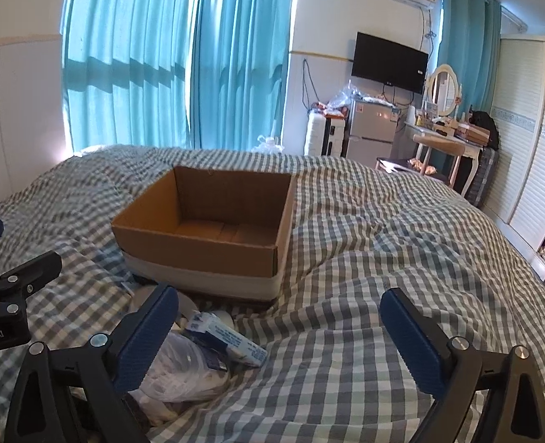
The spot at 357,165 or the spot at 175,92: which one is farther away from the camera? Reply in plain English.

Seen from the camera, of the spot at 357,165 and the spot at 175,92 the further one is the spot at 175,92.

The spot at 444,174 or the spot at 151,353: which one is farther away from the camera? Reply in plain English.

Seen from the camera, of the spot at 444,174 and the spot at 151,353 the further one is the spot at 444,174.

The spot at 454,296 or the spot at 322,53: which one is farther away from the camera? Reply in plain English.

Seen from the camera, of the spot at 454,296 and the spot at 322,53 the further one is the spot at 322,53.

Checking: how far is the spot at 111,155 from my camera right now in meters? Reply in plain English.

The picture puts the spot at 111,155 at a depth of 0.622 metres.

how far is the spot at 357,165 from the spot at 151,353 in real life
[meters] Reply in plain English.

The real-world distance between the spot at 151,353 and the spot at 357,165 is approximately 0.731 metres.

